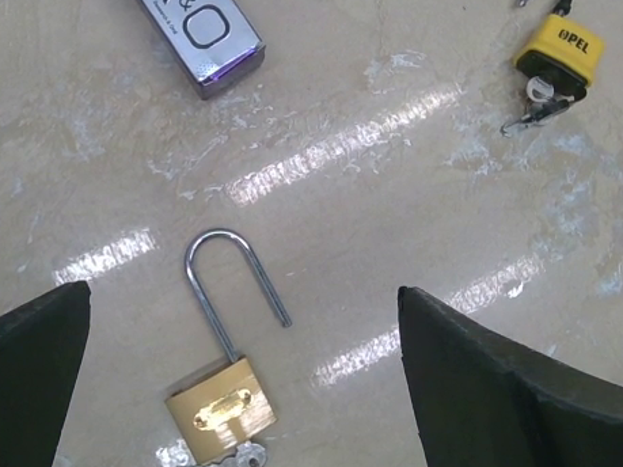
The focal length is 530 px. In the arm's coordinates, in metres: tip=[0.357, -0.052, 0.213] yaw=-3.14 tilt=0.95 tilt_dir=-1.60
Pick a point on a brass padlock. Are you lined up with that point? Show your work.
Brass padlock: pixel (217, 414)
Spot straight below the gripper: (239, 279)
Offset right in the picture ≈ -0.012 m
Offset up in the picture ≈ -0.082 m
Picture right, in the arm's axes = (cos(yaw), sin(yaw)) = (cos(-3.14), sin(-3.14)) = (-1.000, -0.002)
Picture up, in the arm's axes = (-sin(yaw), cos(yaw)) = (0.002, -1.000)
Move = offset right × picture right + offset up × picture up = -0.012 × (-1.000, -0.002) + (-0.082) × (0.002, -1.000) = (0.012, 0.082) m
Target = tip + move = (0.357, -0.052) + (0.012, 0.082) = (0.369, 0.030) m
Length of the move = √(0.012² + 0.082²) = 0.083 m
Lined up (within 0.02 m)? 0.083 ≥ 0.02, so no
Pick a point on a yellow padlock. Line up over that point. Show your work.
Yellow padlock: pixel (562, 54)
Spot straight below the gripper: (239, 279)
Offset right in the picture ≈ 0.209 m
Offset up in the picture ≈ 0.147 m
Picture right, in the arm's axes = (cos(yaw), sin(yaw)) = (cos(-3.14), sin(-3.14)) = (-1.000, -0.002)
Picture up, in the arm's axes = (-sin(yaw), cos(yaw)) = (0.002, -1.000)
Move = offset right × picture right + offset up × picture up = 0.209 × (-1.000, -0.002) + 0.147 × (0.002, -1.000) = (-0.209, -0.147) m
Target = tip + move = (0.357, -0.052) + (-0.209, -0.147) = (0.148, -0.199) m
Length of the move = √((-0.209)² + (-0.147)²) = 0.256 m
Lined up already (within 0.02 m)? 0.256 ≥ 0.02, so no
